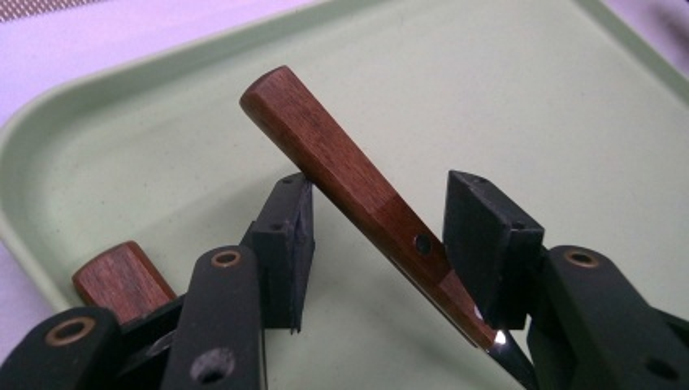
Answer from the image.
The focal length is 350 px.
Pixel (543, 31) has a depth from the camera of 24.7 cm.
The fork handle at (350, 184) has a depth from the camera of 8.8 cm.
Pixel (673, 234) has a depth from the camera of 20.1 cm.
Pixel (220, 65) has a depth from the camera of 13.7 cm.
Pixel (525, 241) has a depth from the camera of 7.0 cm.
